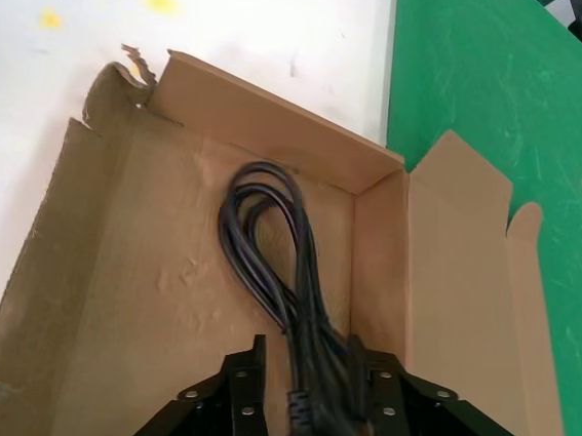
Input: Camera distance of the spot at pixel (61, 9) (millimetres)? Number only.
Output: 241
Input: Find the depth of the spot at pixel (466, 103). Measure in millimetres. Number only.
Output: 427
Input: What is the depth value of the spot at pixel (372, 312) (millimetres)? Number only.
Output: 273
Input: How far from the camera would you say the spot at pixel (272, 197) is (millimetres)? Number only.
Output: 276
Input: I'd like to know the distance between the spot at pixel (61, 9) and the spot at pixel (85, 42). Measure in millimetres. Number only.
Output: 24
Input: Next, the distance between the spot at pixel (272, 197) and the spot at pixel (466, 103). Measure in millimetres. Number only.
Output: 274
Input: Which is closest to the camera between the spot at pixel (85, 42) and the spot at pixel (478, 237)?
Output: spot at pixel (85, 42)
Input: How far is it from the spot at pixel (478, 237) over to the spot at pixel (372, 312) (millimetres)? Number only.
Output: 127
